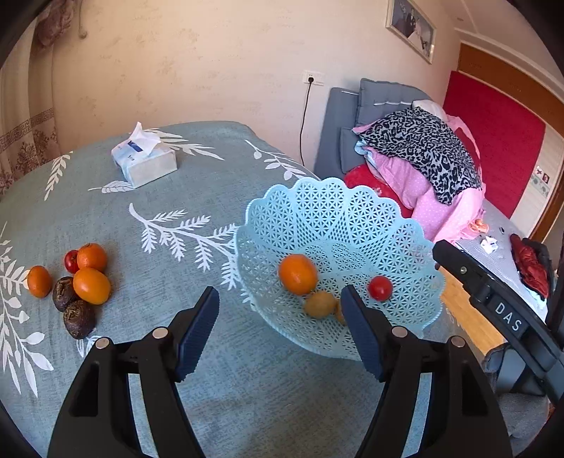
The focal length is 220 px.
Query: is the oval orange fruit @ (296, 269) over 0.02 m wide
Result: yes
